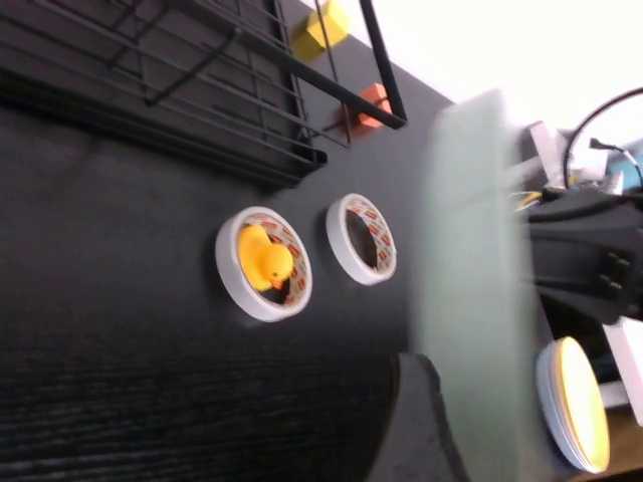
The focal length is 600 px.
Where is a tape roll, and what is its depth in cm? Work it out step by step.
Location: (251, 301)
Endpoints: (238, 214), (289, 317)
Size in pixels = sqrt((289 - 238)**2 + (317 - 214)**2) = 115 px
Real size ~ 9.4 cm
Depth = focal length * real size / size in pixels = 600 * 9.4 / 115 = 49.0 cm
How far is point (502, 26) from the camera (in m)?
0.924
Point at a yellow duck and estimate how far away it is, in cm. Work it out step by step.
Location: (266, 261)
Endpoints: (238, 241), (284, 279)
Size in pixels = sqrt((284 - 238)**2 + (279 - 241)**2) = 60 px
Real size ~ 4.7 cm
Depth = focal length * real size / size in pixels = 600 * 4.7 / 60 = 47.0 cm
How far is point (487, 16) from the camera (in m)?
0.894
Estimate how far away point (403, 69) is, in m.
0.937
